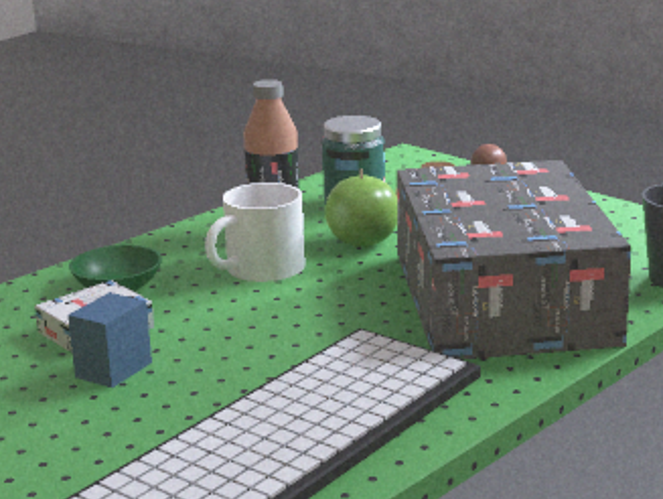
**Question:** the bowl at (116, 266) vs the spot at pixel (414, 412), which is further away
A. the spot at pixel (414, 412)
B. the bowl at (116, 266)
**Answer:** B

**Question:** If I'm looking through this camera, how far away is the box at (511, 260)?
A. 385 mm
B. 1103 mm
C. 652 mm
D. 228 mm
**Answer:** B

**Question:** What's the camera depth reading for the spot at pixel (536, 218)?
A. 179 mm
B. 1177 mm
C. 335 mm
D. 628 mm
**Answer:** B

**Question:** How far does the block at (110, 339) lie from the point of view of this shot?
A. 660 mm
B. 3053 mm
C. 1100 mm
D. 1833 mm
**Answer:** C

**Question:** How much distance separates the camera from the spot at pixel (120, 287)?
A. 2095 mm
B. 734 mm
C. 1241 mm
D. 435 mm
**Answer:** C

